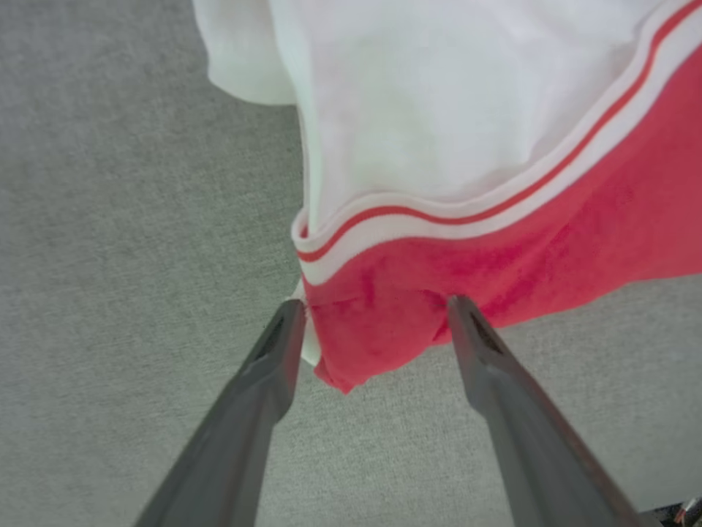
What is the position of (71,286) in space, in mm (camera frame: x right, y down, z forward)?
(-119, 10, 159)

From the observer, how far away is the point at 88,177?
0.15 metres

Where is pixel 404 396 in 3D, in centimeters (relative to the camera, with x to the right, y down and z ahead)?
(2.4, 6.1, 16.7)

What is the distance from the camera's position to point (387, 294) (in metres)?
0.13

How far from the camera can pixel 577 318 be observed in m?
0.15

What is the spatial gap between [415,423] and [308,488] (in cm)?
6.8

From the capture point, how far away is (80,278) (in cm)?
15.8

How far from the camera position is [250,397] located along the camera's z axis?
0.07 m

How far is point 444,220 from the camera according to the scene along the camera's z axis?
0.408 ft

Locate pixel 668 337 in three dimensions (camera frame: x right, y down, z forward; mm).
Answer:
(146, 34, 152)

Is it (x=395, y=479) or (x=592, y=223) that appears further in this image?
(x=395, y=479)

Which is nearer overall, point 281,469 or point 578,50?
point 578,50

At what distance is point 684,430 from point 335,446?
185 mm

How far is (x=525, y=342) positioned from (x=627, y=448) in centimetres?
9.8

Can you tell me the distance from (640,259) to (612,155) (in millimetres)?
45

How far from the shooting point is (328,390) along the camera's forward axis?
167mm

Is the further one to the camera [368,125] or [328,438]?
[328,438]

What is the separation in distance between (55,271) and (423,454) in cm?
18.6

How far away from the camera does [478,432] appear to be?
0.571 feet

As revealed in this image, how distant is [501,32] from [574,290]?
97 millimetres

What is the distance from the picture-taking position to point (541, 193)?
120 mm
